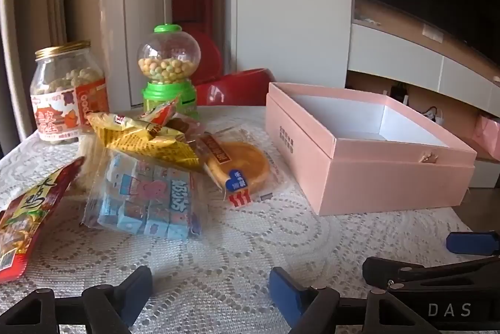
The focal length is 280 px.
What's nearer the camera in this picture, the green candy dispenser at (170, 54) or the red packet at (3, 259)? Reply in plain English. Looking at the green candy dispenser at (170, 54) and the red packet at (3, 259), the camera sits closer to the red packet.
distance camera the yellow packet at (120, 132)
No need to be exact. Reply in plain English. The yellow packet at (120, 132) has a depth from the camera of 21 cm.
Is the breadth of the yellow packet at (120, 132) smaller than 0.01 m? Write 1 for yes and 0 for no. 0
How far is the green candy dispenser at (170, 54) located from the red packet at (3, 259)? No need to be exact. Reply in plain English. A straight line from the green candy dispenser at (170, 54) to the red packet at (3, 259) would be 30 cm long.
